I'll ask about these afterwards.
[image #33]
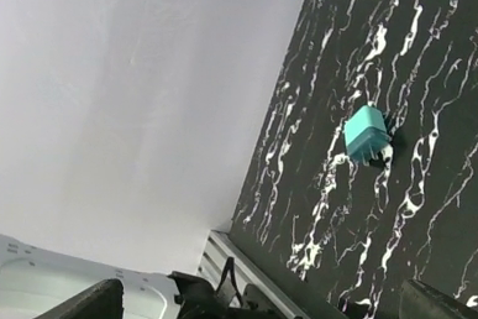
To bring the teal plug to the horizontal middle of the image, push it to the left.
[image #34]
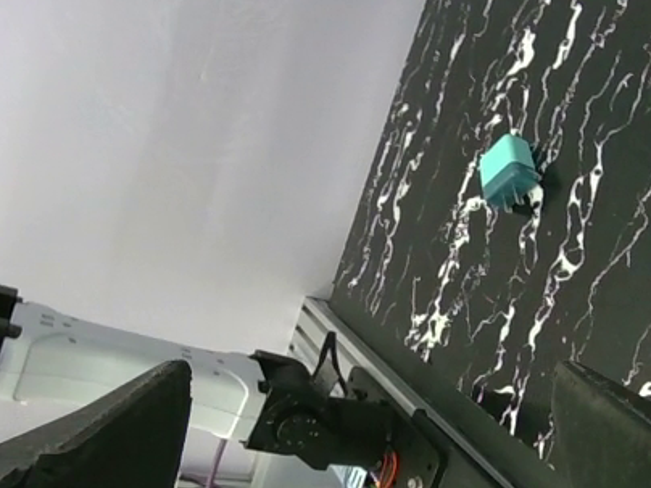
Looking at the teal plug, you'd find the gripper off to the left in this shot.
